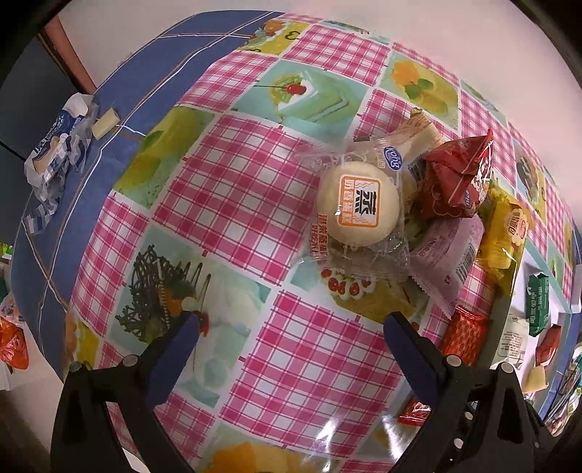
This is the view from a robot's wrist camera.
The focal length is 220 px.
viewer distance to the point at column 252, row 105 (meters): 0.188
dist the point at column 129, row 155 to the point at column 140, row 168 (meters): 0.033
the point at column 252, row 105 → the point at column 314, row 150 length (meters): 0.082
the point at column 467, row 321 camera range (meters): 0.145
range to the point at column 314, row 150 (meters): 0.181
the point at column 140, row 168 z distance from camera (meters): 0.173
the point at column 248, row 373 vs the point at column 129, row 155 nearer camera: point at column 248, row 373
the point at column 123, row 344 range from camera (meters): 0.145
